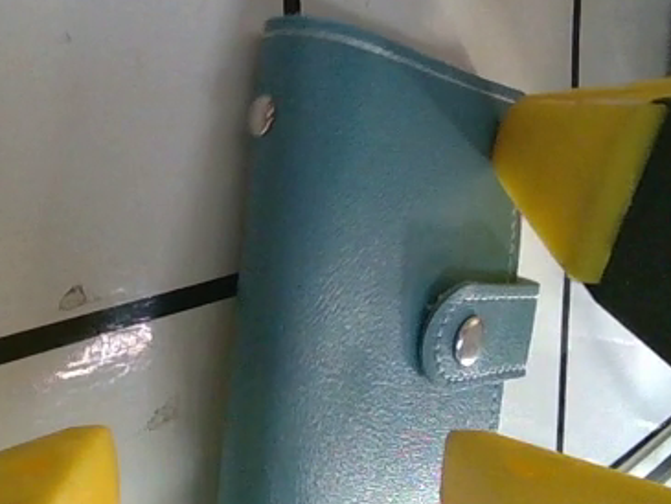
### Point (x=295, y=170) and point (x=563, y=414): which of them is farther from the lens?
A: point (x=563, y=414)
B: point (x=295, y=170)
A: point (x=563, y=414)

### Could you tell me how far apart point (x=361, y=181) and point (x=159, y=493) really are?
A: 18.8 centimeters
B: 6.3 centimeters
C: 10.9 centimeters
B: 6.3 centimeters

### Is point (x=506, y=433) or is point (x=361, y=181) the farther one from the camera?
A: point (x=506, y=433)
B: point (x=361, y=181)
A: point (x=506, y=433)

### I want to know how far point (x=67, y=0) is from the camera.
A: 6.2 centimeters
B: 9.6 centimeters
B: 9.6 centimeters

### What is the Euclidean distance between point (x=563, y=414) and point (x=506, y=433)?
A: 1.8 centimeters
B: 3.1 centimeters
B: 3.1 centimeters

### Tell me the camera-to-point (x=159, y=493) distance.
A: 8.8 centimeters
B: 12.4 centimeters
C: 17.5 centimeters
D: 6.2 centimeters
B: 12.4 centimeters

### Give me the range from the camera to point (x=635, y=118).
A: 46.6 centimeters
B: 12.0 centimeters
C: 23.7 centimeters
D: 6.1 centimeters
B: 12.0 centimeters

